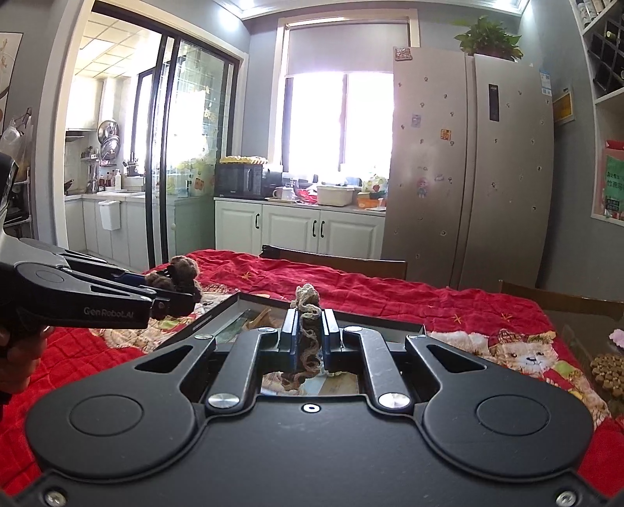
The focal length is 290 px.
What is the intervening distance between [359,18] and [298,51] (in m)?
0.639

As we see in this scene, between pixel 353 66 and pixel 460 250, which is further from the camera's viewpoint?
pixel 353 66

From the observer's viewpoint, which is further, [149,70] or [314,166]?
[149,70]

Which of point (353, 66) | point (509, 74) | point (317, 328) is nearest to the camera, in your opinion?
point (317, 328)

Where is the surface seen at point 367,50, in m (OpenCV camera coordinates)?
(0.473, -1.619, 1.980)

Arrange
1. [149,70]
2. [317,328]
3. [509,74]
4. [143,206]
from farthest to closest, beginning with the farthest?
1. [149,70]
2. [143,206]
3. [509,74]
4. [317,328]

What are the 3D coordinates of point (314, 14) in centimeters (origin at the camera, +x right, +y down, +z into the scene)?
(3.0, -208.0, 200.7)

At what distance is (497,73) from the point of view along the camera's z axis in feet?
3.540

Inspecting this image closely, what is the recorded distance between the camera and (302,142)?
242.2 centimetres

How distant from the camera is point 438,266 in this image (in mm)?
1411

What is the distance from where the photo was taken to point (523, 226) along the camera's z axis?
3.948 ft

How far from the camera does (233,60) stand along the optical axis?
87.83 inches

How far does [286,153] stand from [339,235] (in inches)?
39.41

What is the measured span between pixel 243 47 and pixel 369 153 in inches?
61.69

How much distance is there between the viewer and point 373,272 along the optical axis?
83.4cm

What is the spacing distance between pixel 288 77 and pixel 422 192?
1.745 m

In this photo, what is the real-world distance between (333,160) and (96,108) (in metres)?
3.401

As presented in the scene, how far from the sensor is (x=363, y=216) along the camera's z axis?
6.134 feet

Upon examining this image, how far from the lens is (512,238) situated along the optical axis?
4.050 feet

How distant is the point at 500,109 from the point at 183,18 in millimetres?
2169

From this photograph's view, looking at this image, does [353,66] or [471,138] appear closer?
[471,138]

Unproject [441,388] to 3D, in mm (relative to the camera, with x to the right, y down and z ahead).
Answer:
(30, 33, 57)

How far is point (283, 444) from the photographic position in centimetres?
4.4
